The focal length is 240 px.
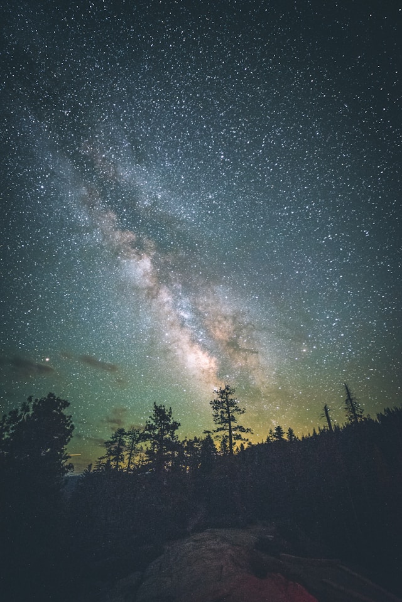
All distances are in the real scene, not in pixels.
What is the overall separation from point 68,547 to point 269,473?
3518 centimetres

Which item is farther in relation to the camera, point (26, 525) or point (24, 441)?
point (24, 441)

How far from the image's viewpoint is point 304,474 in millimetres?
34562

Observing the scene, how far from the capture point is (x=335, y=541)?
21000 millimetres

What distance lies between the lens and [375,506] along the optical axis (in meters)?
22.3

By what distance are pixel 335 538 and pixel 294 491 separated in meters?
11.1

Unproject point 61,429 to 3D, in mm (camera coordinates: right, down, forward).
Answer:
(-12241, 11223, 20688)

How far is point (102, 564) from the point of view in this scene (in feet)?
61.3

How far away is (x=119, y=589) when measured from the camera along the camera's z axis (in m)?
15.4

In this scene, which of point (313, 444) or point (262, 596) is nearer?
point (262, 596)

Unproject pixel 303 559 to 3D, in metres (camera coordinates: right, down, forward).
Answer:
(7.47, 18.93, 17.28)

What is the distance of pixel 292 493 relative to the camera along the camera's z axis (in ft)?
104

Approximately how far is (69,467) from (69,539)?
4660 mm

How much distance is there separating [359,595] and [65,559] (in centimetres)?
1867

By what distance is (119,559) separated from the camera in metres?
19.3

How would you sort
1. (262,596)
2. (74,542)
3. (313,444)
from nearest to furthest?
(262,596) → (74,542) → (313,444)

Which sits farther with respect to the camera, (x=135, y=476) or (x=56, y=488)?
(x=135, y=476)

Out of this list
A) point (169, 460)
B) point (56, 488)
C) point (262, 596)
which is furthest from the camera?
point (169, 460)

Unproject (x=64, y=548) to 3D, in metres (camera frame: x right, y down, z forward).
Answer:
(-9.47, 17.20, 16.38)

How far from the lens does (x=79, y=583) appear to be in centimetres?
1630

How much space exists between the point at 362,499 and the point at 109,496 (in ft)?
97.2

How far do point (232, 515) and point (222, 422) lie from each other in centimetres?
1036

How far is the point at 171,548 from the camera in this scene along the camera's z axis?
19.0 metres
